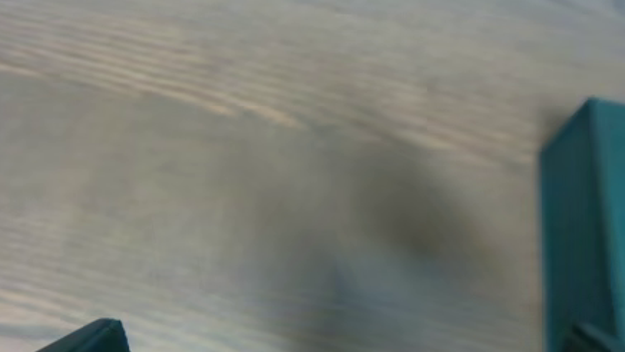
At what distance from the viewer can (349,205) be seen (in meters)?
0.35

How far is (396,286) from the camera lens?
0.32m

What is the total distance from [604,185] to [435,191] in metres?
0.12

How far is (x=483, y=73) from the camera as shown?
42.1 cm

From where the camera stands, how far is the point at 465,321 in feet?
1.02

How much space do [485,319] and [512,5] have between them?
13.02 inches

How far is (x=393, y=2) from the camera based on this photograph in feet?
1.51

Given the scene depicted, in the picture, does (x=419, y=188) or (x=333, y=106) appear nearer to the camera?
(x=419, y=188)

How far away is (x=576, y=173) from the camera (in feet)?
1.00

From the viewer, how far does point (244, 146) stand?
1.203 ft

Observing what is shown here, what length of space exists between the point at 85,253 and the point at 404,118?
26.1cm

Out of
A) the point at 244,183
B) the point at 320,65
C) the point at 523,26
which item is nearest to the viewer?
the point at 244,183

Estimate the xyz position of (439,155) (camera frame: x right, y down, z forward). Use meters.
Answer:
(0.104, -0.017, 0.375)

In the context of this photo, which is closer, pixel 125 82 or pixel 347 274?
pixel 347 274

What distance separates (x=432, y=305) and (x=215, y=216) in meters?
0.16

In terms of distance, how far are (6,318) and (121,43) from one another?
0.766 feet

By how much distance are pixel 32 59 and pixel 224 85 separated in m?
0.16

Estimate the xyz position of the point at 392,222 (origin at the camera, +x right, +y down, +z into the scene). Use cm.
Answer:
(5.9, 3.5, 34.4)

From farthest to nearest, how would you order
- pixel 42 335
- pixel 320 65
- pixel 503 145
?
pixel 320 65
pixel 503 145
pixel 42 335

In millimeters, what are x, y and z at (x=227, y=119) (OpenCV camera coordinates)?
(-68, -45, 378)

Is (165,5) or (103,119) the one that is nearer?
(103,119)

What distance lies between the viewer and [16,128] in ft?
1.19

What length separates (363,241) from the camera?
0.34m
